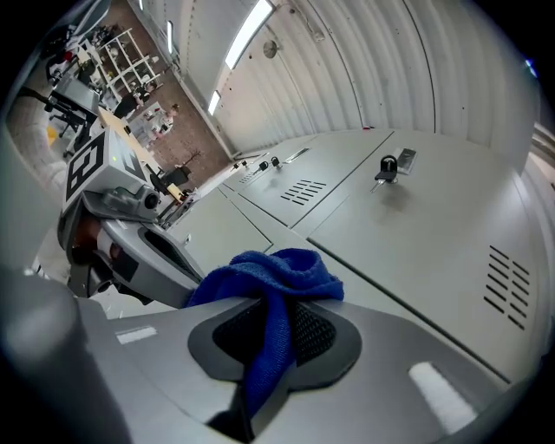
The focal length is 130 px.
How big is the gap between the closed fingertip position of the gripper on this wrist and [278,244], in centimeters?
6.2

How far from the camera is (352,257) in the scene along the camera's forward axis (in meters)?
0.11

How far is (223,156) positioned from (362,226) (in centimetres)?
525.4

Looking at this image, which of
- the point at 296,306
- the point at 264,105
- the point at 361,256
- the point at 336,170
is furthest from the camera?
the point at 264,105

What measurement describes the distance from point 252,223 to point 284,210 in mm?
60

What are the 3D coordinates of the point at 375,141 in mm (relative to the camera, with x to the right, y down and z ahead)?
(236, -196, 240)

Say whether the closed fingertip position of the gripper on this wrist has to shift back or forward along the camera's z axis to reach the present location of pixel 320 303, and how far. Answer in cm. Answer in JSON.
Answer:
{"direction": "back", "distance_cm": 2.9}

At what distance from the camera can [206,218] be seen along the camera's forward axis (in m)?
0.35

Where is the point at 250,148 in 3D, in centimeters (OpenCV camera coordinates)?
(-80.2, -223.0, 355.4)

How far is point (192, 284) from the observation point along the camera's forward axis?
0.09 metres

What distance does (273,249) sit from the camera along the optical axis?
160 millimetres

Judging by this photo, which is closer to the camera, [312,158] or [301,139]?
[312,158]

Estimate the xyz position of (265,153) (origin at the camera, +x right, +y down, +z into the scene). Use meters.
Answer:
(-0.060, -0.375, 0.646)

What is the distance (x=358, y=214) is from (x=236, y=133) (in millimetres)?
4450

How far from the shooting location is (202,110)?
3.10m

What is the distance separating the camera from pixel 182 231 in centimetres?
38.5

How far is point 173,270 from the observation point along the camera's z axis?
0.266 ft

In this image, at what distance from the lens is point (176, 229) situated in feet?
1.47

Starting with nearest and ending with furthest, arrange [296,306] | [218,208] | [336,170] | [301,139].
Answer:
[296,306]
[336,170]
[218,208]
[301,139]

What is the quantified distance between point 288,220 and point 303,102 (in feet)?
6.59

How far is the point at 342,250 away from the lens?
0.12m

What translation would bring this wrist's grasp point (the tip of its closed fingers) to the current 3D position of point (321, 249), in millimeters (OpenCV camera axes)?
(53, -26, 24)

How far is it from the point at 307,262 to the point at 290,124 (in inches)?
93.31

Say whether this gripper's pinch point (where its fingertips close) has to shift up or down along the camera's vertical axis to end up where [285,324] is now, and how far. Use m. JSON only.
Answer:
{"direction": "down", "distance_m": 0.023}

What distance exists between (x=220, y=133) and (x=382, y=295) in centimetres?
525.0

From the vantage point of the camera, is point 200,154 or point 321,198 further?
point 200,154

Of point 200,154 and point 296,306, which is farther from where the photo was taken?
point 200,154
